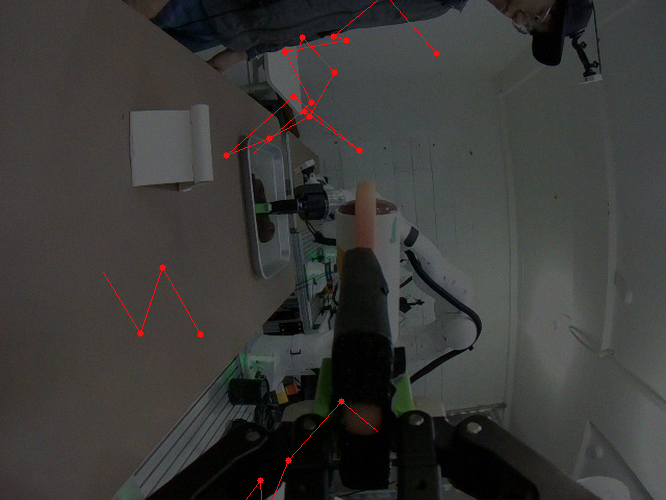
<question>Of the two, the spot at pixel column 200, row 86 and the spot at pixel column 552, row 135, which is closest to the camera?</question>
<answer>The spot at pixel column 200, row 86.</answer>
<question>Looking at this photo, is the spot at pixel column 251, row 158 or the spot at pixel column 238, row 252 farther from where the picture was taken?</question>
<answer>The spot at pixel column 251, row 158.</answer>
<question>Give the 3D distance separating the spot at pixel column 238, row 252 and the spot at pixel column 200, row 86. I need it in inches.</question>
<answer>14.1 inches.</answer>
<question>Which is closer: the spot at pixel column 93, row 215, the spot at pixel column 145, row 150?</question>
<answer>The spot at pixel column 93, row 215.</answer>
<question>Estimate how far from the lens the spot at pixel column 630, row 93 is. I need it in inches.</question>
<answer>60.5 inches.</answer>
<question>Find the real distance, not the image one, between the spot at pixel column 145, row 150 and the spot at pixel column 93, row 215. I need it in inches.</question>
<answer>4.9 inches.</answer>
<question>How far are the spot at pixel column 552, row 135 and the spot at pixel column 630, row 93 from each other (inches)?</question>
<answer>42.3 inches.</answer>
